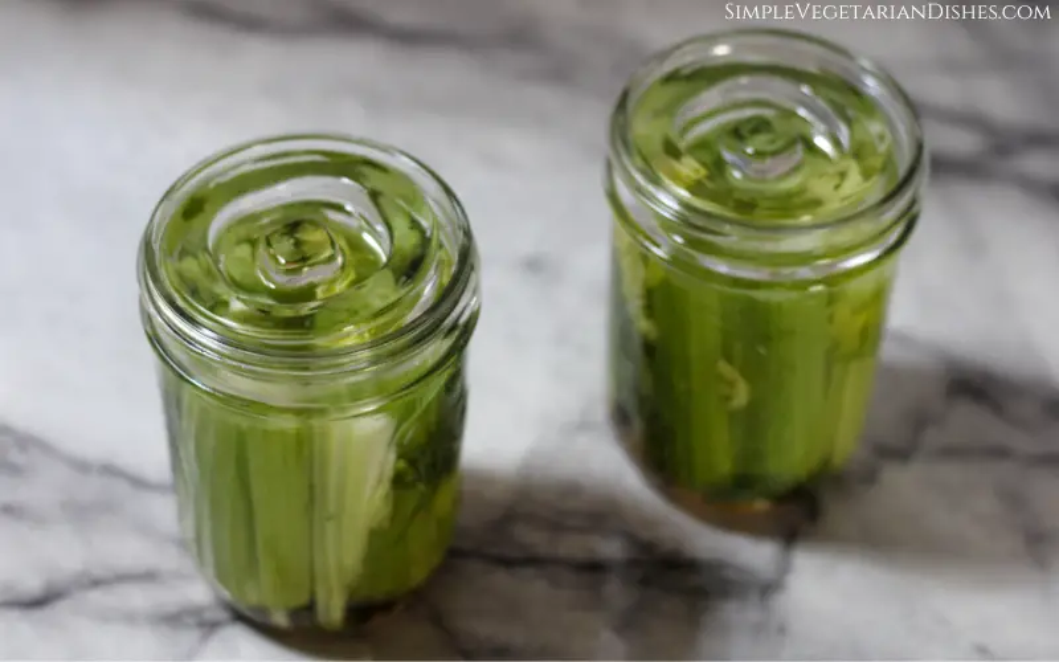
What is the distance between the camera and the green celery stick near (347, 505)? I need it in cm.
~51.9 cm

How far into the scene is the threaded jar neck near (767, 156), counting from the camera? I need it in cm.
~55.0 cm

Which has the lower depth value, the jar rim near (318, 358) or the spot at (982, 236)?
the jar rim near (318, 358)

